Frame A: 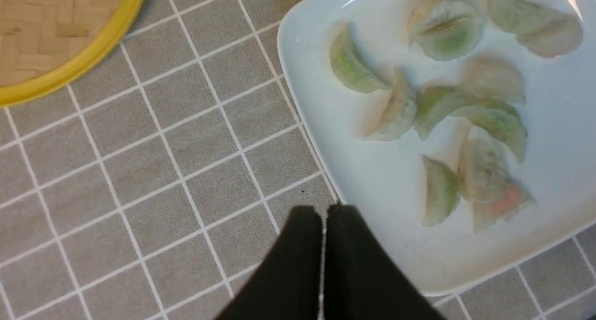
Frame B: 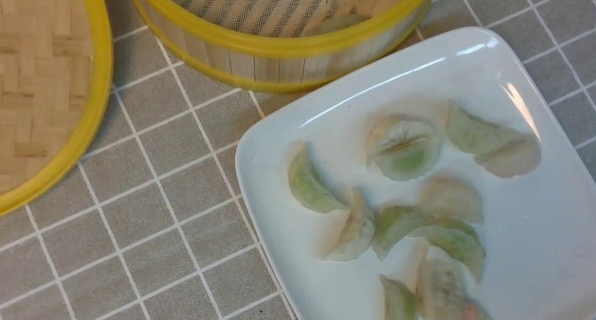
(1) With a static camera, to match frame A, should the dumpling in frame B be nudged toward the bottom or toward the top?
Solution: Toward the top.
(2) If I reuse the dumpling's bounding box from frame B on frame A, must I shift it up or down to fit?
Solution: Up.
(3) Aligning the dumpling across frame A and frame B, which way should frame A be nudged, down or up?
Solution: Down.
